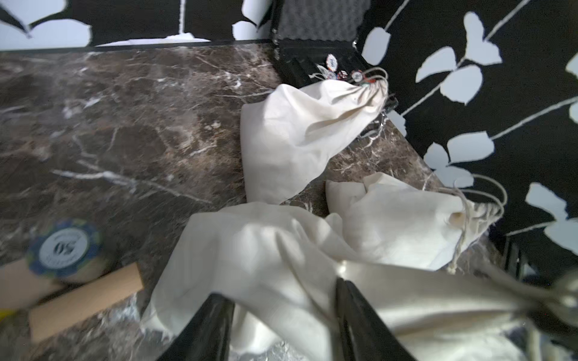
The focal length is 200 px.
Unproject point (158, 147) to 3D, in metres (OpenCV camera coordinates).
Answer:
(-0.171, -0.035, 0.277)

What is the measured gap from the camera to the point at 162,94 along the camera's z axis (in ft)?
1.034

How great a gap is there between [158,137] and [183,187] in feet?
0.258

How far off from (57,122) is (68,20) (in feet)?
0.533

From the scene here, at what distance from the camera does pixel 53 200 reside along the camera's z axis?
0.210 meters

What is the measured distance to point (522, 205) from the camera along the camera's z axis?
0.491 meters

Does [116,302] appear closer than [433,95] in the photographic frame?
Yes

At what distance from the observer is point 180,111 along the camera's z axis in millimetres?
315

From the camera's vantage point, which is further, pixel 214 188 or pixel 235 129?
pixel 235 129

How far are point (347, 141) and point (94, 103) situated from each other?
1.157 feet

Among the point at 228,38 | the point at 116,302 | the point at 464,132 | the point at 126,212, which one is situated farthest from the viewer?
the point at 464,132

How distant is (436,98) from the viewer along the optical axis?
0.540m

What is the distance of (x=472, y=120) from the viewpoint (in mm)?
503

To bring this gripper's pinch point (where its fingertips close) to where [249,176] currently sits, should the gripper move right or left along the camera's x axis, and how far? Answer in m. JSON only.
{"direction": "left", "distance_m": 0.046}

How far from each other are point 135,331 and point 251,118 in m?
0.250

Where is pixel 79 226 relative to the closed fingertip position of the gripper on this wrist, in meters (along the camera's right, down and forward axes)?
(-0.160, -0.012, 0.063)

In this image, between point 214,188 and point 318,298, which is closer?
point 318,298

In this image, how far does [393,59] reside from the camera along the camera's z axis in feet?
1.907

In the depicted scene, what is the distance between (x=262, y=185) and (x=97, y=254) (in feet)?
0.536

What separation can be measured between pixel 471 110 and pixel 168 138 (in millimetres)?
668

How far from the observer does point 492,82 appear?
1.494 ft

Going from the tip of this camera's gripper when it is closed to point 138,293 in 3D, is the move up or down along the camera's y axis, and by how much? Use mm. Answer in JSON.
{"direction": "down", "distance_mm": 62}

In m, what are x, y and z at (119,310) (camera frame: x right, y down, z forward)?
(-0.157, 0.122, 0.194)

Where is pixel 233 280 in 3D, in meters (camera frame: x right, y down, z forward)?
(-0.024, 0.047, 0.097)

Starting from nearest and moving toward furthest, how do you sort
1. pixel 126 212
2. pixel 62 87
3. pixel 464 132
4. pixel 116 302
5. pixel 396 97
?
1. pixel 116 302
2. pixel 126 212
3. pixel 62 87
4. pixel 464 132
5. pixel 396 97

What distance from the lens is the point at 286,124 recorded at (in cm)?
25.5

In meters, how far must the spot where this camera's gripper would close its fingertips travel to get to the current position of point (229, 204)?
0.200
